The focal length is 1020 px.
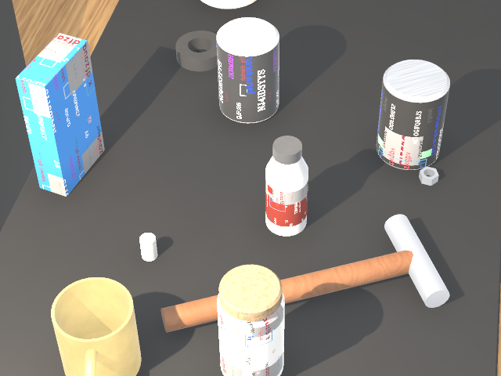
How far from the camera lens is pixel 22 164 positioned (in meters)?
2.109

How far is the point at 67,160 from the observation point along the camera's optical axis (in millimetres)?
1132

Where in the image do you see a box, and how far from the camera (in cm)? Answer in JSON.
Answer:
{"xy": [61, 113], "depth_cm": 108.9}

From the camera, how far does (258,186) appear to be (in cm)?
116.3

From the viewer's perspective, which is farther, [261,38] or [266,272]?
[261,38]

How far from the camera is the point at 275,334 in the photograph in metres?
0.915

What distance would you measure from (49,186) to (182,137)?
0.173 metres

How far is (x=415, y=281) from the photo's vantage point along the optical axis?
40.98 inches

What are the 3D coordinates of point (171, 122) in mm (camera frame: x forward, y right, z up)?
(1244, -97, 80)

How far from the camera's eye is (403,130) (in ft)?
3.720

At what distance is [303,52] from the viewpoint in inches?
52.73

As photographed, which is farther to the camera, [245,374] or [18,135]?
[18,135]

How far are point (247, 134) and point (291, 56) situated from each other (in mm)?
163

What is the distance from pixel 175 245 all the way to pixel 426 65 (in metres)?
0.345

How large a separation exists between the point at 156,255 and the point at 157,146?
0.575 feet

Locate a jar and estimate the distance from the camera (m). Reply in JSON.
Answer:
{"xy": [251, 322], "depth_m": 0.894}

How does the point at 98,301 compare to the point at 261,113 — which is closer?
the point at 98,301

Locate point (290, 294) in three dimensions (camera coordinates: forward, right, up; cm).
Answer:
(102.5, 4.0, -10.7)

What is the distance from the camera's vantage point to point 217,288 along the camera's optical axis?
1057 millimetres
